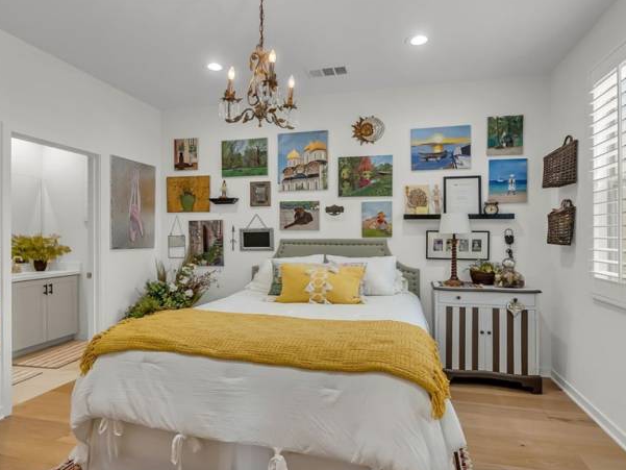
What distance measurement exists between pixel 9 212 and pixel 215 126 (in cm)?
220

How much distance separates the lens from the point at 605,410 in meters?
2.59

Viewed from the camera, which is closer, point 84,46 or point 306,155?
point 84,46

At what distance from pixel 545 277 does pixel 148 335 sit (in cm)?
338

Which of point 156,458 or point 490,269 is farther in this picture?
point 490,269

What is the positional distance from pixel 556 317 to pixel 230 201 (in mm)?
3338

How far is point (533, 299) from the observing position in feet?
10.6

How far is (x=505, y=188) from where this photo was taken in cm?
372

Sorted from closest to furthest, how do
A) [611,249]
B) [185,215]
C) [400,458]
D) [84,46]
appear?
[400,458] → [611,249] → [84,46] → [185,215]

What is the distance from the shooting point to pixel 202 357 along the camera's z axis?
1824 mm

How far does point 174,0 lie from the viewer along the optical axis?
2488 mm

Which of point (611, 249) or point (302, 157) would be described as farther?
point (302, 157)

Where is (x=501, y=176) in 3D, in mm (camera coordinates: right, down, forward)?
(1767, -546, 3729)

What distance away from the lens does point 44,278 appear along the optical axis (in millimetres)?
4272

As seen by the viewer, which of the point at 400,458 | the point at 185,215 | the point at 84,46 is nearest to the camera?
the point at 400,458

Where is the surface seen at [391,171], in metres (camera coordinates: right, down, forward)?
(0.78, -0.63, 3.95)

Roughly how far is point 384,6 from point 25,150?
465 cm

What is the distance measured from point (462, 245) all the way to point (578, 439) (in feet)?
5.86

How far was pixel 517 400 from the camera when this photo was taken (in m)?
3.03

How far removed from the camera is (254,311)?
269 centimetres

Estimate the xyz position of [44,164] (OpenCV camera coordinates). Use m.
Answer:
(-3.42, -0.90, 5.01)

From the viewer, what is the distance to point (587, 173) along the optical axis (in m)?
2.85

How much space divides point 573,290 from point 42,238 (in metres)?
5.46
